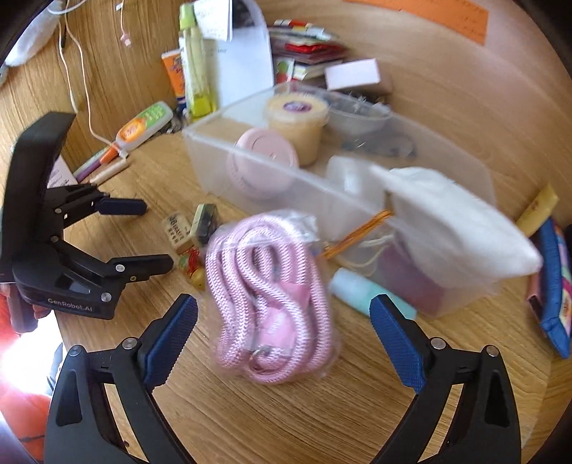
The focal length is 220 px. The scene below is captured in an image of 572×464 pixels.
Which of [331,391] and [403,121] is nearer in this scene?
[331,391]

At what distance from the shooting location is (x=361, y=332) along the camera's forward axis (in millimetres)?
142

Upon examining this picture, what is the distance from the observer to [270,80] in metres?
0.224

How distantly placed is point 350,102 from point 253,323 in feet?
0.783

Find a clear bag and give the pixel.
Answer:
(272, 303)

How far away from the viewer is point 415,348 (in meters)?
0.063

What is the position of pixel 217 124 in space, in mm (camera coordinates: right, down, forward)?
(-59, -104, 178)

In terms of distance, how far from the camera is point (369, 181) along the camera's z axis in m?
0.131

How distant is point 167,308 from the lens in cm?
15.0

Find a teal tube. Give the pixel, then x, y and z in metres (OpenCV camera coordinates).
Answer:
(360, 291), at (0.055, 0.038, 0.146)

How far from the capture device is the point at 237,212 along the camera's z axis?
206 mm

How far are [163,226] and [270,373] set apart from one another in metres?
0.153

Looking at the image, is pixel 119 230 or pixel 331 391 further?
pixel 119 230

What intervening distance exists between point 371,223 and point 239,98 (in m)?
0.286

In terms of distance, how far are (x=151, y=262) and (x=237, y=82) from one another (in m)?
0.271

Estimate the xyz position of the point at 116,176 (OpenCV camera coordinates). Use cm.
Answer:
(-24.5, -9.0, 25.1)

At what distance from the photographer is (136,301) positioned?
0.152m

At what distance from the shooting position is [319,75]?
0.230 m
